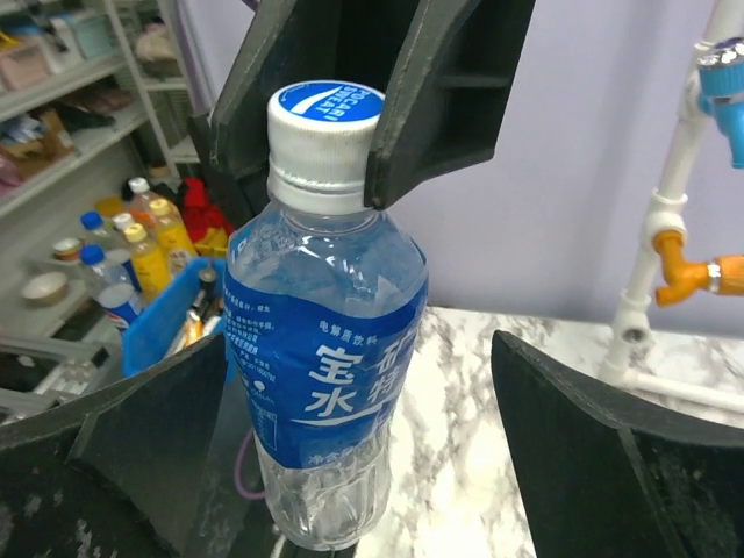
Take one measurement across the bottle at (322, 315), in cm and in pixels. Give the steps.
Physical size ~ 5.9 cm
Endpoints: (226, 315), (421, 315)
Size in the image = 421 - 226 = 195 px
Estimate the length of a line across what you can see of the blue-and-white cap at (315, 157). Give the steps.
Physical size ~ 3.4 cm
Endpoints: (305, 210), (330, 80)
Size in the image = sqrt((330 - 305)**2 + (210 - 80)**2) = 132 px
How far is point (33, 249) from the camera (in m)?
2.231
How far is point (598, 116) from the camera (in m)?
0.607
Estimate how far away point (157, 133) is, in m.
2.411
